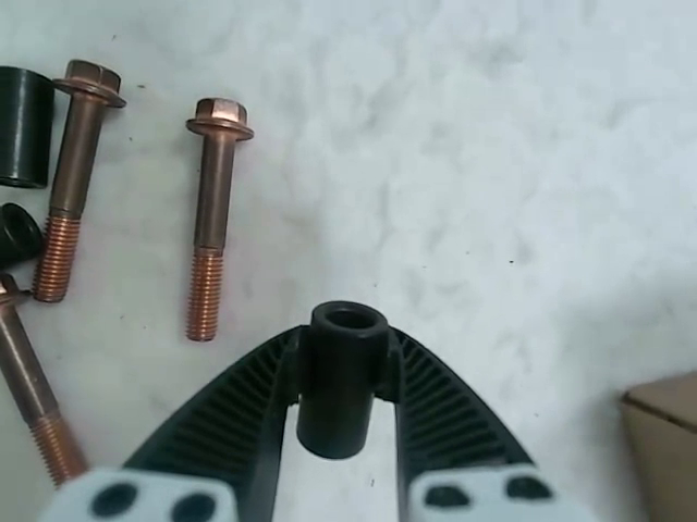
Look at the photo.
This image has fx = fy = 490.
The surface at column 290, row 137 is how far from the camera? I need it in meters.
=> 0.16 meters
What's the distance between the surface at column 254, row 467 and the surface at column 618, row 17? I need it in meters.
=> 0.17 meters
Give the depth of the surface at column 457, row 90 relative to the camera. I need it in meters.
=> 0.16 meters
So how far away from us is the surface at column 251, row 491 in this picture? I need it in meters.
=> 0.08 meters
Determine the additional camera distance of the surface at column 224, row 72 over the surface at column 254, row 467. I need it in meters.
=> 0.08 meters
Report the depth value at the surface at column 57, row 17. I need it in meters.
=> 0.16 meters
